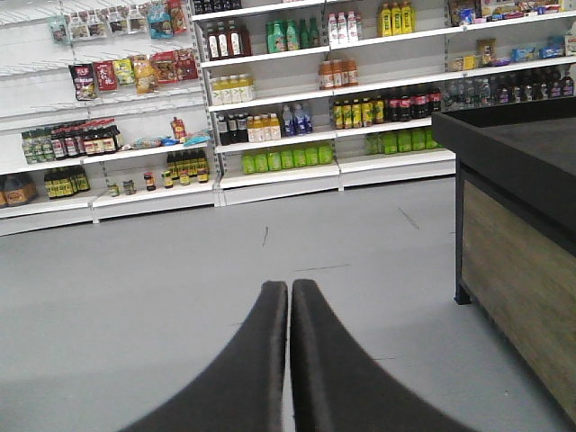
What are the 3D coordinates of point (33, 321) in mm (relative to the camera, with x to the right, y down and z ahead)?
(-1149, 542, 2042)

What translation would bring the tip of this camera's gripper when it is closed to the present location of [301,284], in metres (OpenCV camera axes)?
(0.004, -0.006, 0.011)

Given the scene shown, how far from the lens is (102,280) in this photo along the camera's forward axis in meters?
2.359

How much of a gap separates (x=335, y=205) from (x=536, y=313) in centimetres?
183.1

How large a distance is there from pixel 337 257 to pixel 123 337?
1087 mm

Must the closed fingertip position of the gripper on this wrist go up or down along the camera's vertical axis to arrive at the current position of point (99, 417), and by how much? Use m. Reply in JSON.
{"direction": "down", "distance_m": 0.645}

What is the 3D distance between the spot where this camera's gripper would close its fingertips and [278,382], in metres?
0.036

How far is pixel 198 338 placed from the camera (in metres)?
1.737

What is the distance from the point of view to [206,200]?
3229 mm

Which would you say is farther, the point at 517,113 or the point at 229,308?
the point at 229,308

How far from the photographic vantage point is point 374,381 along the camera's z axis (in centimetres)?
8.3

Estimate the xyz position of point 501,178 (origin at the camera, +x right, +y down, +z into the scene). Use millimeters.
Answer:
(530, -59, 1103)

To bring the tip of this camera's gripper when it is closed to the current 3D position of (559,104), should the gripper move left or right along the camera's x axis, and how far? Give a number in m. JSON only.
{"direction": "right", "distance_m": 0.763}

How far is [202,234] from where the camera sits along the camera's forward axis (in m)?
2.753

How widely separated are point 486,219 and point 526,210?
0.285 meters

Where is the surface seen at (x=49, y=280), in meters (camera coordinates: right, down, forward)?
(-1.283, 0.422, 2.436)

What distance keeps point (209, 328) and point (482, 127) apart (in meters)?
1.241

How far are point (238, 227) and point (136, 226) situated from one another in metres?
0.791

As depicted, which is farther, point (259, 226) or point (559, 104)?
point (259, 226)

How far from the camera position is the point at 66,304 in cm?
215.4

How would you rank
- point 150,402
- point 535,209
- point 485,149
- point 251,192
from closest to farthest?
point 535,209, point 485,149, point 150,402, point 251,192

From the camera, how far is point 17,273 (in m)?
2.600

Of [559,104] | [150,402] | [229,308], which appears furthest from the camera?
[229,308]

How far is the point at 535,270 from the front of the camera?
3.615 ft

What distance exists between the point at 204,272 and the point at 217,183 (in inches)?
43.16

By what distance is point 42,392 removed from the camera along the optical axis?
1.564 meters

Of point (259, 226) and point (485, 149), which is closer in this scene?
point (485, 149)
